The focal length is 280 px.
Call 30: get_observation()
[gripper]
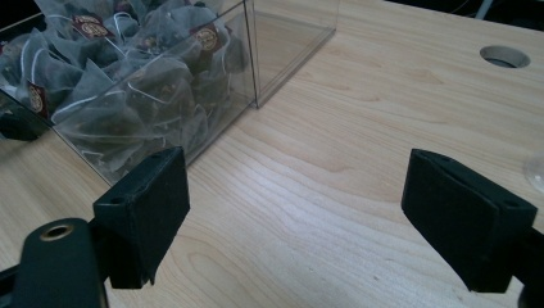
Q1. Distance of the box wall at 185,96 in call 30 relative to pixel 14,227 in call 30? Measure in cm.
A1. Around 16.5 centimeters, point to point.

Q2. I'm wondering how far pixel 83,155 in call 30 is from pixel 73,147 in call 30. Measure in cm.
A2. Around 0.9 centimeters.

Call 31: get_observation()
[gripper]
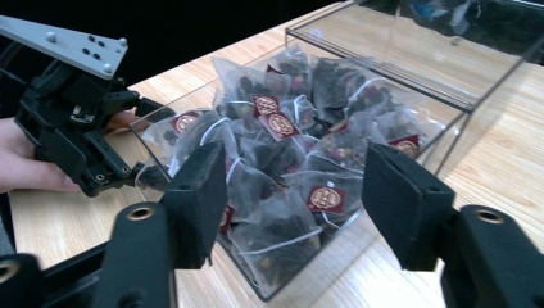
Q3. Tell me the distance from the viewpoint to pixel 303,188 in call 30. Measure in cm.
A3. Its depth is about 21.9 centimeters.

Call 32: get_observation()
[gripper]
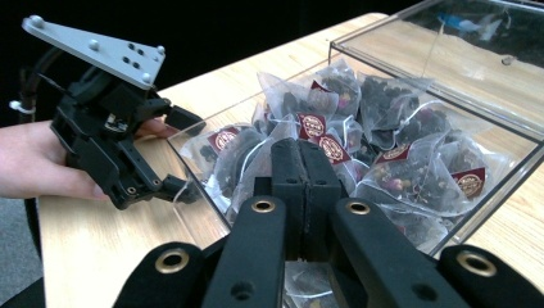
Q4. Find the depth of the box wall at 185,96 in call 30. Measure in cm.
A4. About 20.3 centimeters.

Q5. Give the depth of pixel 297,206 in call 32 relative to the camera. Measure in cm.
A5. About 8.3 centimeters from the camera.

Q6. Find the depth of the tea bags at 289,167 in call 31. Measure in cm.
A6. Roughly 16.9 centimeters.

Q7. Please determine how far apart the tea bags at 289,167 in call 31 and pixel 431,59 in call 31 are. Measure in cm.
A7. They're about 29.1 centimeters apart.

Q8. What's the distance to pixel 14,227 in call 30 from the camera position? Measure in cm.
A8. Looks like 21.1 centimeters.

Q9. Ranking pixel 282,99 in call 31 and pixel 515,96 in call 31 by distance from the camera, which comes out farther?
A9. Pixel 515,96 in call 31 is further away.

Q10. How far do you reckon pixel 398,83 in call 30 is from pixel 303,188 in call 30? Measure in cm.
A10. Looks like 17.4 centimeters.

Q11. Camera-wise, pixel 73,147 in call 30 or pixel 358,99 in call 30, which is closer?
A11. Closer: pixel 73,147 in call 30

